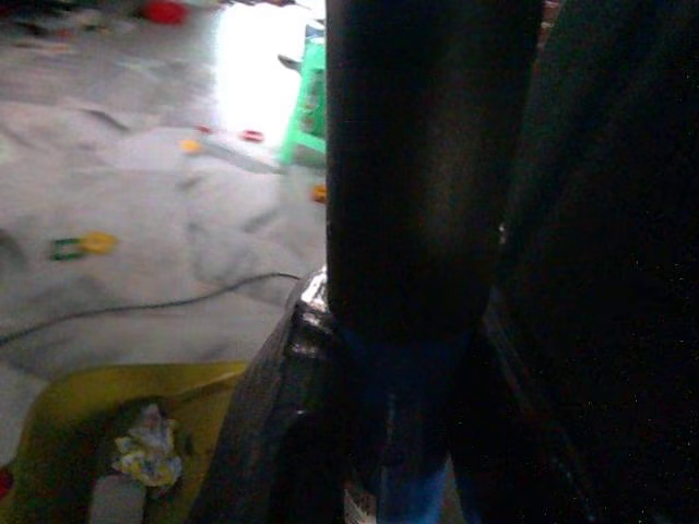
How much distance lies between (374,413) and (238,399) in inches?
0.82

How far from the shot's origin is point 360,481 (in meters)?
0.08

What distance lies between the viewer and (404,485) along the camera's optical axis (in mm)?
77

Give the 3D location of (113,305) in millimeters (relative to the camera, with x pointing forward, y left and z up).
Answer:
(959, 516, -104)

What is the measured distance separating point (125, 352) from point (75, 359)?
88mm

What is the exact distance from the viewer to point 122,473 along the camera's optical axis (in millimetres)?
486

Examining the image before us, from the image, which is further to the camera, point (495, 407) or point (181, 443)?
point (181, 443)

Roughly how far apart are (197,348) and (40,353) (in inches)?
11.55

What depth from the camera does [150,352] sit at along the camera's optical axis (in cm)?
89.8

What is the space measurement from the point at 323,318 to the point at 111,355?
37.82 inches

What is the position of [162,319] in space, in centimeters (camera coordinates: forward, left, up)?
(95.6, 40.8, -13.4)

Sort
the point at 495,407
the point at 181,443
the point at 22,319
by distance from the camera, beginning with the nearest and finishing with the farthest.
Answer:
the point at 495,407, the point at 181,443, the point at 22,319

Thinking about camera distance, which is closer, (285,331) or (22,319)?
(285,331)

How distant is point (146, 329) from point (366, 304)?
38.68 inches

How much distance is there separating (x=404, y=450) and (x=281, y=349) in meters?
0.03

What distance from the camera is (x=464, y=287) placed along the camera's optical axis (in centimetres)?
6.1

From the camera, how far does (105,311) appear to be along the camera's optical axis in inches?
37.20

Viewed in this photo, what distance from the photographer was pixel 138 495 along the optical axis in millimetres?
482

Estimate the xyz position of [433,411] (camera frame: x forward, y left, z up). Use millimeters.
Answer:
(70, -13, -24)

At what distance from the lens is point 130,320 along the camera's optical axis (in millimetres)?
940

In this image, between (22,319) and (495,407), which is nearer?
(495,407)

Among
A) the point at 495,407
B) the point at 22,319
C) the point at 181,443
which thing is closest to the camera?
the point at 495,407

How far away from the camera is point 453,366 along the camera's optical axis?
6.7 centimetres
